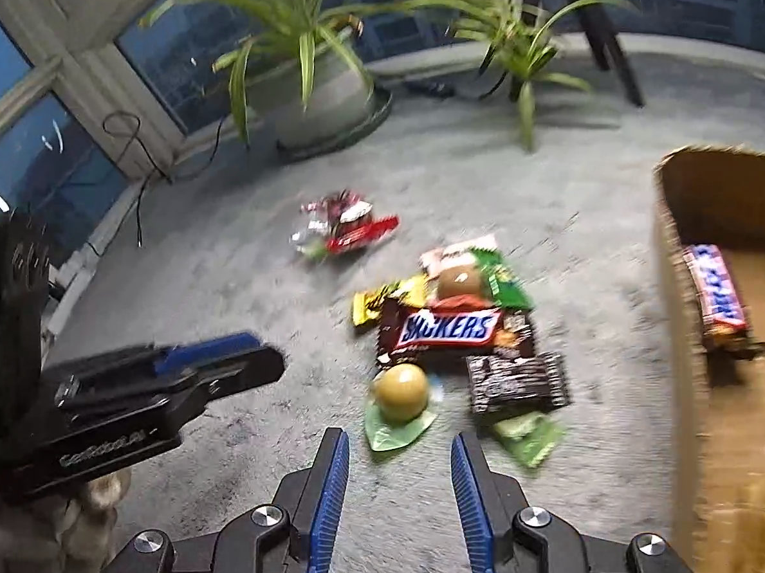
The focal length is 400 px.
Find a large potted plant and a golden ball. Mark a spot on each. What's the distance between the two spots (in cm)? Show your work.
Large potted plant: at (320, 110), depth ≈ 35.3 cm
Golden ball: at (399, 388), depth ≈ 19.9 cm
Difference in the image plane ≈ 27.3 cm
Depth difference = 35.3 - 19.9 = 15.4 cm
Distance = √(difference in the image plane² + depth difference²) = √(27.3² + 15.4²) = 31.3 cm
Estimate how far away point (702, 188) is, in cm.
16.2
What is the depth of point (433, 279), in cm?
25.0
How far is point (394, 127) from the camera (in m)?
0.380
